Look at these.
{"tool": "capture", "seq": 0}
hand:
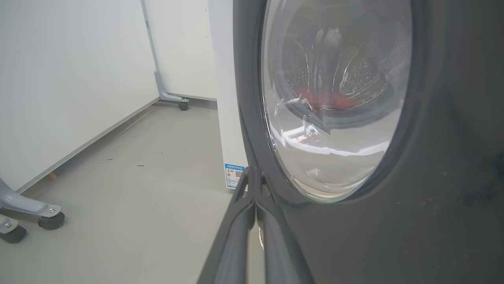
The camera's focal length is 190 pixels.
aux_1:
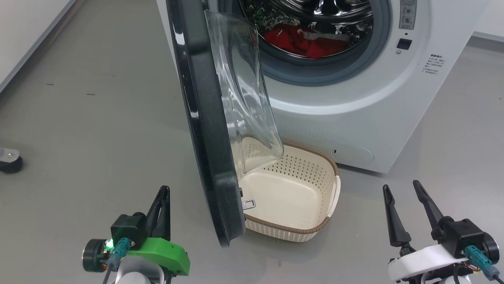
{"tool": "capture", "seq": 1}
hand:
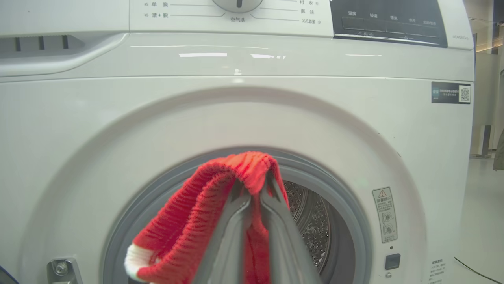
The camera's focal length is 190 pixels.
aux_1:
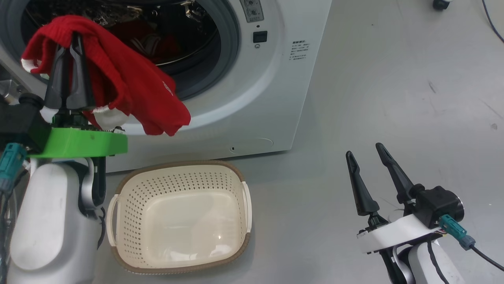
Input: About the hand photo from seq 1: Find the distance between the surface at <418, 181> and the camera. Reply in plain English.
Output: Approximately 20.0 cm.
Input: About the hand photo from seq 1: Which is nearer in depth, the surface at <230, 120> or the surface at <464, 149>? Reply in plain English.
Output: That would be the surface at <230, 120>.
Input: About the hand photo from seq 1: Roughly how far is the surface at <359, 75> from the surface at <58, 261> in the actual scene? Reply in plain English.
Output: Around 31.8 cm.
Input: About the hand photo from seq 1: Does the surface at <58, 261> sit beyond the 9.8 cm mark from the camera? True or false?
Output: true
